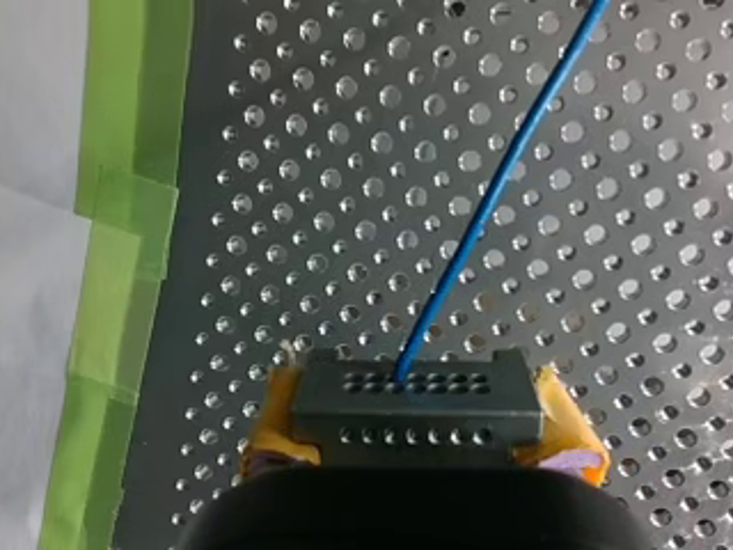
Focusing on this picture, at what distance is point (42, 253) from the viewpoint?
0.357 meters

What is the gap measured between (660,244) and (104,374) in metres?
0.276

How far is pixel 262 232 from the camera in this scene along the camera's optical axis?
328 millimetres

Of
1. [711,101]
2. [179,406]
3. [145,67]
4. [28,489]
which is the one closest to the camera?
[711,101]

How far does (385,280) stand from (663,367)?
0.129 m

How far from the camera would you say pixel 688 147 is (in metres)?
0.280

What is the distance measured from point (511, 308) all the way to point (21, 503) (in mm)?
289

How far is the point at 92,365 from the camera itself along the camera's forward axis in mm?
360

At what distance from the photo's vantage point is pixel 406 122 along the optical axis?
30.5 cm

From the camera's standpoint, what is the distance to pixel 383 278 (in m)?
0.318

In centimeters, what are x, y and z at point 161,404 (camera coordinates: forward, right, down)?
(35.6, -10.4, 6.6)

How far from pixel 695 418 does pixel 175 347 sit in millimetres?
247

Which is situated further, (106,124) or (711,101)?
(106,124)

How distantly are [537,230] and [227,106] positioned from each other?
0.150m

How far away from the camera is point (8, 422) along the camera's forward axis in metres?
0.382

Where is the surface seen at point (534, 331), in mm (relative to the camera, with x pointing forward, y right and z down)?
(307, 76, 25)

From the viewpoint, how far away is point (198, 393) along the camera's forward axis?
0.350 metres

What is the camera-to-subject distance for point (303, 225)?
32.2 cm

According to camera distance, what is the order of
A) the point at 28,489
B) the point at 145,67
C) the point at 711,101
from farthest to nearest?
1. the point at 28,489
2. the point at 145,67
3. the point at 711,101

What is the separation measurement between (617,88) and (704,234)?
7.1cm

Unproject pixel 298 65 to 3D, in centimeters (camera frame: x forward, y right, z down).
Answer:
(31.0, -3.0, -9.2)

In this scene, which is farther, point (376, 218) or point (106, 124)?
point (106, 124)
